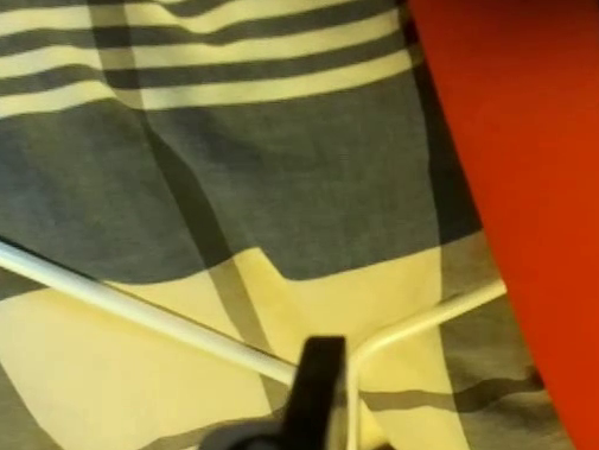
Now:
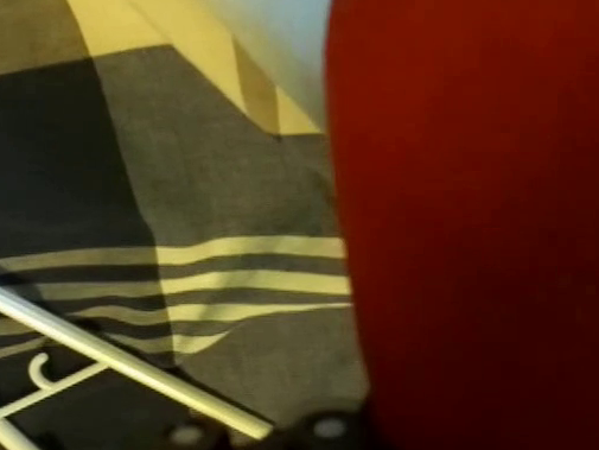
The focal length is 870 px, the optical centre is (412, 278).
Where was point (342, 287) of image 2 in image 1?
hidden
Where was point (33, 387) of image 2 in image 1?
out of view
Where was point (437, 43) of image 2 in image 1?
out of view
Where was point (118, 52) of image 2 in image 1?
out of view
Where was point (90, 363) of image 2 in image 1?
out of view
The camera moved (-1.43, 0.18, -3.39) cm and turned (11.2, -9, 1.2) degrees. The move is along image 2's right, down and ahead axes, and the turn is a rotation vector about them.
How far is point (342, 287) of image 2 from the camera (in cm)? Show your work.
Match in image 1: hidden, so can't triangulate
Depth ≈ 28.6 cm
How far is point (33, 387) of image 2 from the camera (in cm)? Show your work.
Match in image 1: out of view, so can't triangulate
Depth ≈ 30.0 cm
